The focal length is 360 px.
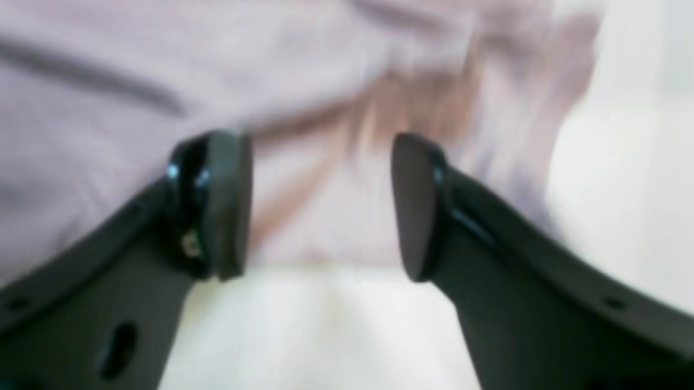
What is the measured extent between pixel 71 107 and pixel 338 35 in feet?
0.49

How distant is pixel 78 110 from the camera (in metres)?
0.17

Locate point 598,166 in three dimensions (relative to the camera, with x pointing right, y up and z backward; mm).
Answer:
(159, 19, -236)

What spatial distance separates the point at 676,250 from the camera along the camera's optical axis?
245mm

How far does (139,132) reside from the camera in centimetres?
18.1

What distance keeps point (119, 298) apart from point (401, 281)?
16.2 centimetres

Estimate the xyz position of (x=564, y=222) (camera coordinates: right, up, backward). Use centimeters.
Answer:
(13.3, -1.7, -22.9)

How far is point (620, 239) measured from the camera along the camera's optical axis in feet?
0.78

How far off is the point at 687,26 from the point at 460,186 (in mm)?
298

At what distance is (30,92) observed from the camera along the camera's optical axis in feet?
0.56

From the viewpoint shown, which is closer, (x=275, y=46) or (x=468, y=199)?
(x=468, y=199)

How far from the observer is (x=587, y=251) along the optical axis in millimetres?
231

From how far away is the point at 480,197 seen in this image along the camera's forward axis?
0.275ft

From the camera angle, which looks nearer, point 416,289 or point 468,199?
point 468,199

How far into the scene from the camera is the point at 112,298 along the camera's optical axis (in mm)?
62

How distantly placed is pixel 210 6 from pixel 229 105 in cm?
5.7

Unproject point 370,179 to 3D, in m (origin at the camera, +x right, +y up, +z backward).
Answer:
(0.013, 0.009, -0.205)

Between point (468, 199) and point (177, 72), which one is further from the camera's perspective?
point (177, 72)

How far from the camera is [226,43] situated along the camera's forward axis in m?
0.19

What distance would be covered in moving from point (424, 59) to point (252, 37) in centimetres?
10.2

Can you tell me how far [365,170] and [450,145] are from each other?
0.179ft
